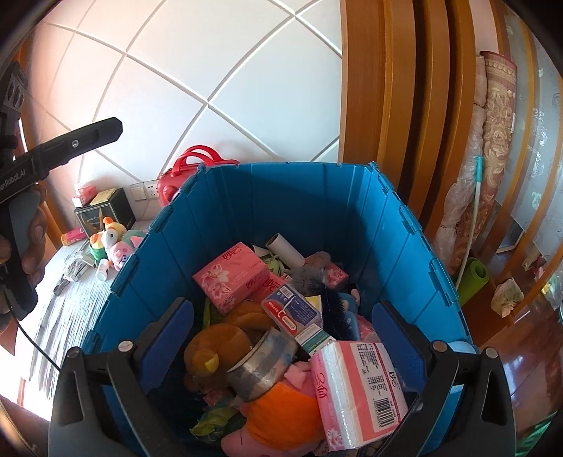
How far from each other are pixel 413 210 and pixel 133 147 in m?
1.114

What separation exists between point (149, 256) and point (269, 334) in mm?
194

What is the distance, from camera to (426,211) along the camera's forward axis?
727mm

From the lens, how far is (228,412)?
0.243 meters

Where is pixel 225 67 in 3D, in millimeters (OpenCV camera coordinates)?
(-176, -546, 510)

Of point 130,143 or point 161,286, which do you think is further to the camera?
point 130,143

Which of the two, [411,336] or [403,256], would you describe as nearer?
[411,336]

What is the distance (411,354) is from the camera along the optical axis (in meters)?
0.066

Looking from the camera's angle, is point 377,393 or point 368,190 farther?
point 368,190

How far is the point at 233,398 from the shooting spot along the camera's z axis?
25.1cm

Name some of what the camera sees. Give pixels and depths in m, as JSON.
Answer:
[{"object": "plush animals", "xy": [113, 242], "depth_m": 0.586}, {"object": "small blue-and-white box", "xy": [293, 309], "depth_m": 0.306}, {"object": "deep blue plastic crate", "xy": [316, 210], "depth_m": 0.522}, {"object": "small white bottle", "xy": [101, 268], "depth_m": 0.575}, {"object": "dark box", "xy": [101, 214], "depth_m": 0.678}, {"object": "white panelled wall", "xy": [211, 70], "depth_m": 0.511}]

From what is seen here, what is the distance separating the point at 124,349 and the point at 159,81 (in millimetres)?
814

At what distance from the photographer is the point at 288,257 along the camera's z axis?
1.760 ft

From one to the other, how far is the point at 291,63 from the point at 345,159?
14.29 inches

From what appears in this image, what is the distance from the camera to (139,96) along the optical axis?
1.718ft

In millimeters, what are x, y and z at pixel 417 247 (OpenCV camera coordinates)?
(181, 12, 246)

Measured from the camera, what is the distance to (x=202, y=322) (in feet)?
1.243

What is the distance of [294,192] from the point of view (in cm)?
49.7
